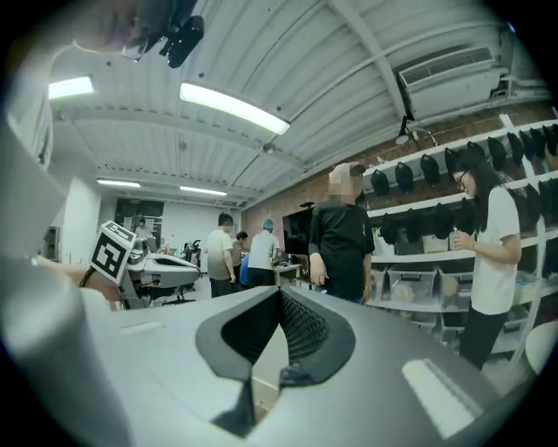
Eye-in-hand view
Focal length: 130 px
Operator: So how far away from us is point (280, 156) in this picture?
Robot: 2.31 m
Operator: How far does point (341, 258) lie from the point of view of this shot?
Robot: 0.74 m
Operator: Can you measure point (337, 129) to point (280, 156)?
Robot: 1.11 m
